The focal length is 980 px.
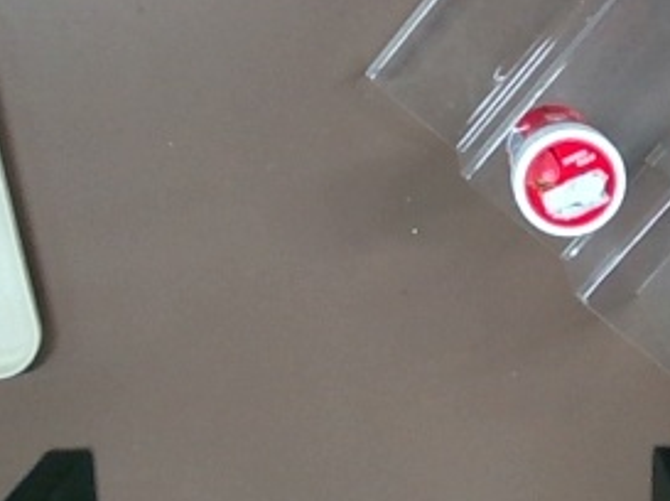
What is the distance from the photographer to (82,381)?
0.702m

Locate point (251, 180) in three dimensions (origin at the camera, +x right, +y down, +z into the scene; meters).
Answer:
(-0.054, -0.046, 0.643)

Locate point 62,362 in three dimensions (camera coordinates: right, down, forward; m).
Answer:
(-0.182, 0.073, 0.700)

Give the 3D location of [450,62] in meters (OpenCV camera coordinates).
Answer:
(0.072, -0.118, 0.602)

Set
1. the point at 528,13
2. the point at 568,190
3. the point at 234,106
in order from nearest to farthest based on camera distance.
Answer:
the point at 568,190, the point at 528,13, the point at 234,106

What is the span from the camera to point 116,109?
0.639 meters

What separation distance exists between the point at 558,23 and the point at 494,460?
0.989 ft

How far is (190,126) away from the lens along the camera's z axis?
2.089 feet

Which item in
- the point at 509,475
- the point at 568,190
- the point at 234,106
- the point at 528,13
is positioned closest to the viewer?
the point at 568,190

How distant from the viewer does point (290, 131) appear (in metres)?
0.629

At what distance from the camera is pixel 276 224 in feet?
2.132

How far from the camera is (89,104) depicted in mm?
641

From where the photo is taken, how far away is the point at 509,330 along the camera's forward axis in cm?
65.4

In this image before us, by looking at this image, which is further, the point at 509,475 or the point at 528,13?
the point at 509,475

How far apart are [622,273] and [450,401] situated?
14.6 centimetres

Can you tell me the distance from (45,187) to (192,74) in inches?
4.92

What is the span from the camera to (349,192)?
2.092ft

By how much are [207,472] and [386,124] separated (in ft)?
0.904

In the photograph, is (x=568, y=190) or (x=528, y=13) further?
(x=528, y=13)

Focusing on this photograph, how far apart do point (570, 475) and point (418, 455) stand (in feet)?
0.345

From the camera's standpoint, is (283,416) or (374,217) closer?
(374,217)

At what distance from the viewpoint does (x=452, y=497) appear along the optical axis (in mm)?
696

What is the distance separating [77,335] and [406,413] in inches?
8.95
